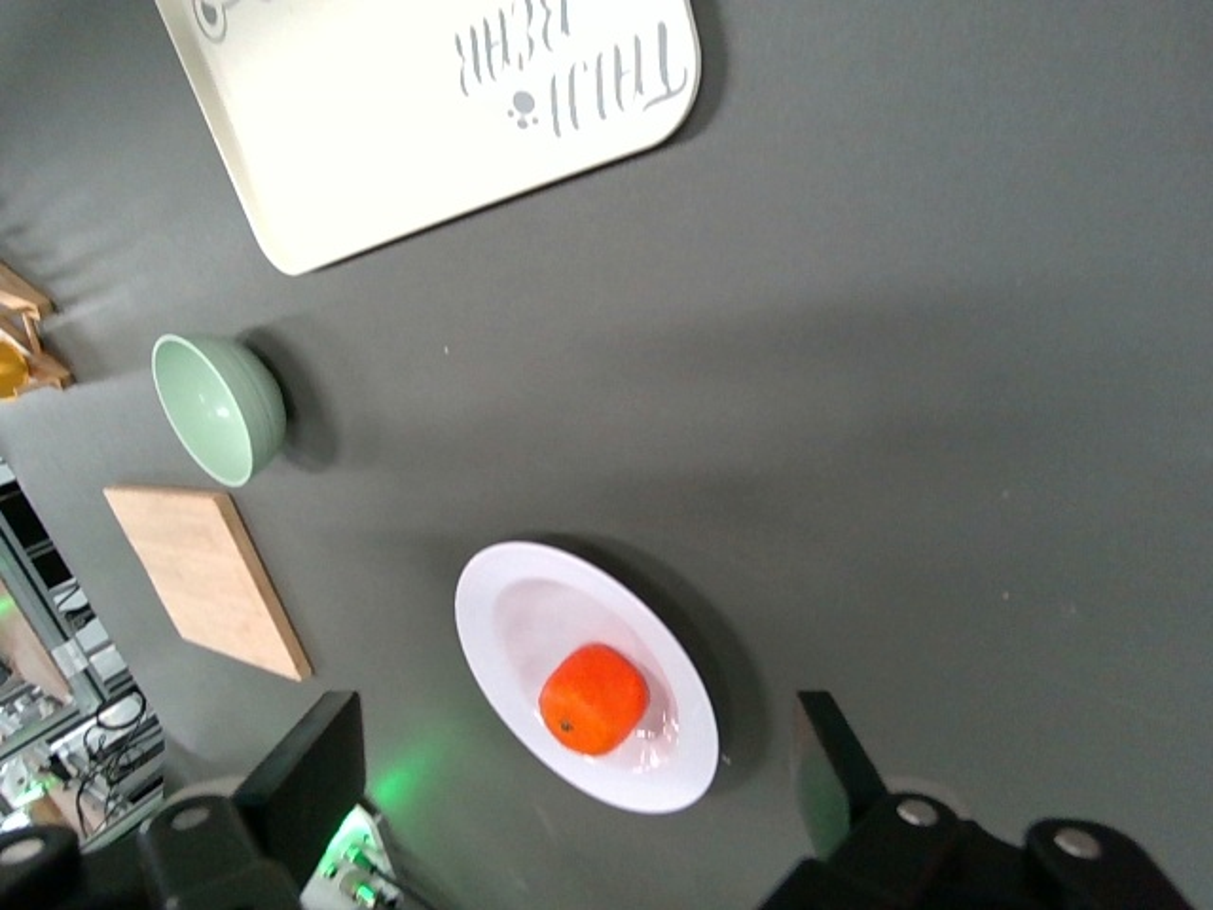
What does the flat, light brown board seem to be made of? Wood
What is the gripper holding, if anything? The gripper isn't holding anything.
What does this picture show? A robot gripper is over a grey surface with an orange fruit in a white dish, a green bowl, a wooden board and a cream tray with lettering.
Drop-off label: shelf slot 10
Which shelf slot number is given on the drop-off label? The label gives shelf slot 10.
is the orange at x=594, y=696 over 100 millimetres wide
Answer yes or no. no
